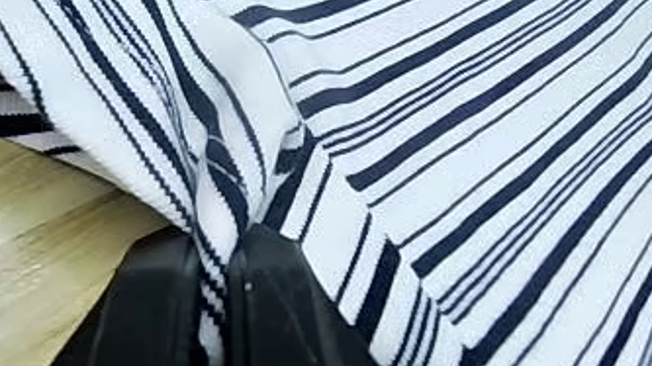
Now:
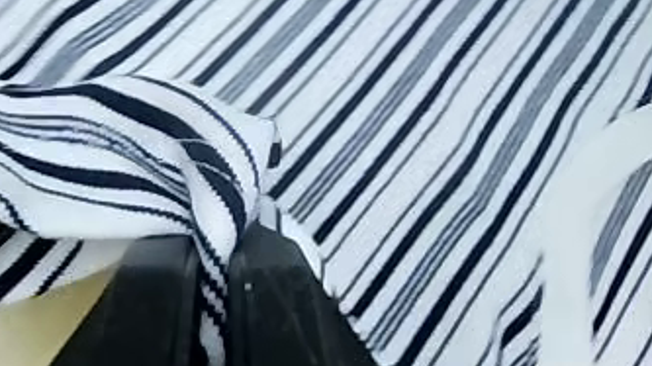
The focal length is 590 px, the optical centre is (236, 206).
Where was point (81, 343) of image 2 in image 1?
on the gripper
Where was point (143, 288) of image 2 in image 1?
on the gripper
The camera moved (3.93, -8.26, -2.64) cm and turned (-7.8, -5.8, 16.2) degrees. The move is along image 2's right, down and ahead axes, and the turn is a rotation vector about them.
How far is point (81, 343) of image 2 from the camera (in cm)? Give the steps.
In image 1: it moves with the camera, so can't triangulate
Depth ≈ 6.6 cm
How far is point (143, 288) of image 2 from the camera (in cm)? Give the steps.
In image 1: it moves with the camera, so can't triangulate
Depth ≈ 7.3 cm
